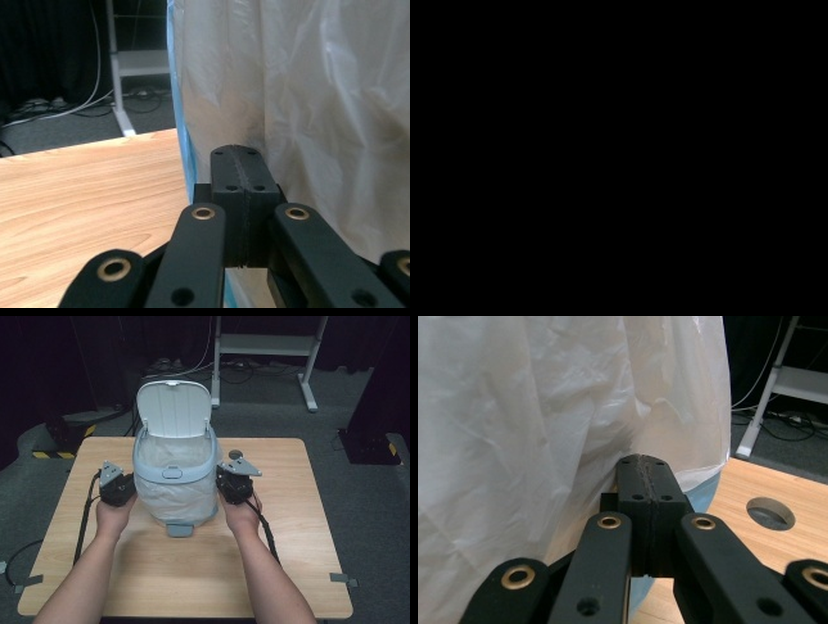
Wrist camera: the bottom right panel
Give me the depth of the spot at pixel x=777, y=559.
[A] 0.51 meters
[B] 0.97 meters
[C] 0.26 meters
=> [C] 0.26 meters
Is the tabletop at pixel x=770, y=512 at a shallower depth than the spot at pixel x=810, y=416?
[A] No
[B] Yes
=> [B] Yes
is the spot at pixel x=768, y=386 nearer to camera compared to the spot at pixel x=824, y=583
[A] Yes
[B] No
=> [B] No
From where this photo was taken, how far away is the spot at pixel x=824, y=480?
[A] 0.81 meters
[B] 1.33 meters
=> [B] 1.33 meters
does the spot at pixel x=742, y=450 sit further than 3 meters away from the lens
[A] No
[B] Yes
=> [A] No
